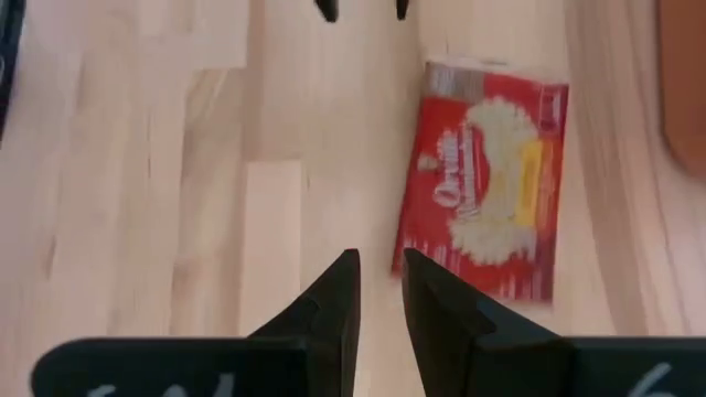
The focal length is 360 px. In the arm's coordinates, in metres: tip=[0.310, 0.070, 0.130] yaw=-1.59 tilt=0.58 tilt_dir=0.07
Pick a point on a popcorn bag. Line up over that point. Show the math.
Popcorn bag: pixel (483, 175)
Spot straight below the gripper: (378, 273)
Gap right in the image ≈ 0.073 m
Gap up in the image ≈ 0.064 m
Image right, in the arm's axes = (cos(yaw), sin(yaw)) = (cos(-1.59), sin(-1.59)) = (-0.019, -1.000)
Image up, in the arm's axes = (-sin(yaw), cos(yaw)) = (1.000, -0.019)
Move = gap right × image right + gap up × image up = 0.073 × (-0.019, -1.000) + 0.064 × (1.000, -0.019) = (0.063, -0.074) m
New position = tip + move = (0.310, 0.070) + (0.063, -0.074) = (0.373, -0.004) m
Distance to move = √(0.063² + (-0.074)²) = 0.097 m
Lined up already (within 0.02 m)? 0.097 ≥ 0.02, so no
